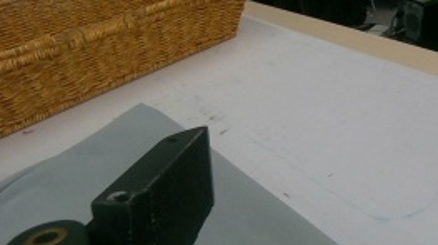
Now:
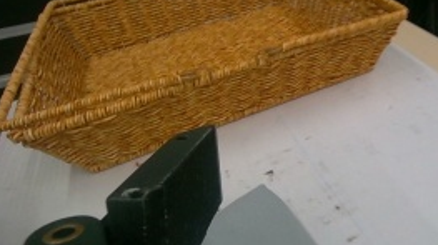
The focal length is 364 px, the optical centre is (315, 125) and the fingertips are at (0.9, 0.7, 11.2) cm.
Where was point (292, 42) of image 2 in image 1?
[154, 6]
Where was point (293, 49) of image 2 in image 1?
[157, 12]
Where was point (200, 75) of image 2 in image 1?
[74, 37]
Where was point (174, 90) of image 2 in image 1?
[50, 53]
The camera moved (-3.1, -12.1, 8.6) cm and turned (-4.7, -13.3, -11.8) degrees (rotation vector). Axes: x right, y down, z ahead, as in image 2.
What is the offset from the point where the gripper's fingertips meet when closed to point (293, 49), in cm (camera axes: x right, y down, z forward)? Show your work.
Match in image 1: (157, 12)
Lens distortion: small
Corrected for the turn = (157, 12) rotated by (4.7, 13.3, 11.8) degrees = (274, -34)
Disparity in y = -34 - 49 = -83 px
Pixels from centre = -34 - 125 = -159 px
Depth = (focal length * move down - pixels from centre * move ahead) / disparity = (364 * (-12.1) - (-159) * 8.6) / (-83) = (-4404.4 - (-1367.4)) / (-83) = -3037 / (-83) = 36.6 cm
Right of the camera = (x - centre x) * depth / focal length = (293 - 315) * 36.6 / 364 = -2.2 cm
Down from the camera = (y - centre y) * depth / focal length = (49 - 125) * 36.6 / 364 = -7.6 cm
Offset = (right, down, depth) - fingertips = (-2.2, -7.6, 36.6) - (0.9, 0.7, 11.2) = (-3.1, -8.3, 25.4) cm
Between the fingers? no
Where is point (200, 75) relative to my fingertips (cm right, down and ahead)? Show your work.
Match in image 1: (74, 37)
Lens distortion: small
Corrected for the turn = (74, 37) rotated by (4.7, 13.3, 11.8) degrees = (199, -20)
Disparity in y = -20 - 75 = -95 px
Pixels from centre = -20 - 125 = -145 px
Depth = (focal length * move down - pixels from centre * move ahead) / disparity = (364 * (-12.1) - (-145) * 8.6) / (-95) = (-4404.4 - (-1247)) / (-95) = -3157.4 / (-95) = 33.2 cm
Right of the camera = (x - centre x) * depth / focal length = (200 - 315) * 33.2 / 364 = -10.5 cm
Down from the camera = (y - centre y) * depth / focal length = (75 - 125) * 33.2 / 364 = -4.6 cm
Offset = (right, down, depth) - fingertips = (-10.5, -4.6, 33.2) - (0.9, 0.7, 11.2) = (-11.4, -5.3, 22.0) cm
Between the fingers? no
